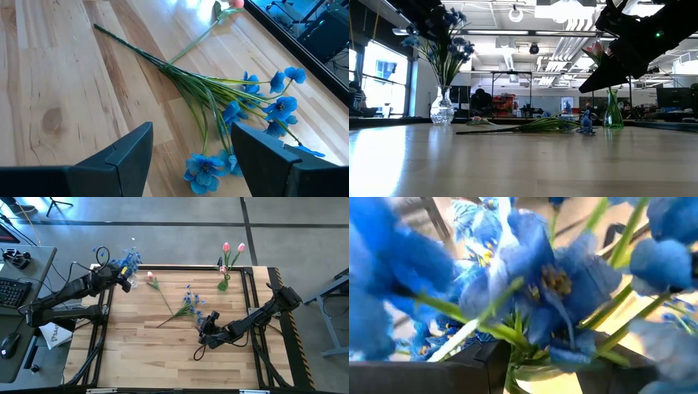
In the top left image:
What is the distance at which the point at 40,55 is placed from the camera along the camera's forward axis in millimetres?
211

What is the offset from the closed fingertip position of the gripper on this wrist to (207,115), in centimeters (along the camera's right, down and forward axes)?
(2.8, 0.2, 12.3)

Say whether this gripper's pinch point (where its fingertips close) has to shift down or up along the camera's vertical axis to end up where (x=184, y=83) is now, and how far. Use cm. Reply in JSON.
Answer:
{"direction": "up", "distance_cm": 4.0}

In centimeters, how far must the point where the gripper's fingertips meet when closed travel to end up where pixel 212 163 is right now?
6.9

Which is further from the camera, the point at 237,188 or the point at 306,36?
the point at 306,36

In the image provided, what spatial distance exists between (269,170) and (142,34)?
0.278 metres

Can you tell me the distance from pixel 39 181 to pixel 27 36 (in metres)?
0.264

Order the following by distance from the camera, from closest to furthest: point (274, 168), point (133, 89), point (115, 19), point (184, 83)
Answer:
point (274, 168), point (133, 89), point (184, 83), point (115, 19)

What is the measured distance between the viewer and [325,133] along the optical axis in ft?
0.930

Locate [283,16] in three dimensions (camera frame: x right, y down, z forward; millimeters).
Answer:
(1825, -1436, 3034)

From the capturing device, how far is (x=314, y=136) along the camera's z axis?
0.273m

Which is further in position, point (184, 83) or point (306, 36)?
point (306, 36)

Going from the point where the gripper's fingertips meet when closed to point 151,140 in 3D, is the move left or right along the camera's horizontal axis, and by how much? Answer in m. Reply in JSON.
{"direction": "left", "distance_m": 0.025}

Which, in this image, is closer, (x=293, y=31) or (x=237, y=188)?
(x=237, y=188)

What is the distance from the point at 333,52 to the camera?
2379 mm

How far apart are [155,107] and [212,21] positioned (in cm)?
27.4

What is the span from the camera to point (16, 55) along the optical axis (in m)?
0.201

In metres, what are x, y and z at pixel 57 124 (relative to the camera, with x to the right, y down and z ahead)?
(-0.118, 0.025, 0.171)

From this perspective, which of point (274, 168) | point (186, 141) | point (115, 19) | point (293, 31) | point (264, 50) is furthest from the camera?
point (293, 31)

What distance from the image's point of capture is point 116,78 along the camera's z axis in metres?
0.224

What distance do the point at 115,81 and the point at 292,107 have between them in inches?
8.01

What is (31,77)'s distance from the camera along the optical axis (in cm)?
19.1

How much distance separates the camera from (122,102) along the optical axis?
207 mm

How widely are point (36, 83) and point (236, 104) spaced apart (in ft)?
0.740

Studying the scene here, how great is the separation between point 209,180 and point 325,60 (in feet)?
10.379

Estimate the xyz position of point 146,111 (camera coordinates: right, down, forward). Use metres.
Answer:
(-0.038, 0.014, 0.209)

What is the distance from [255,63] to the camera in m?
0.343
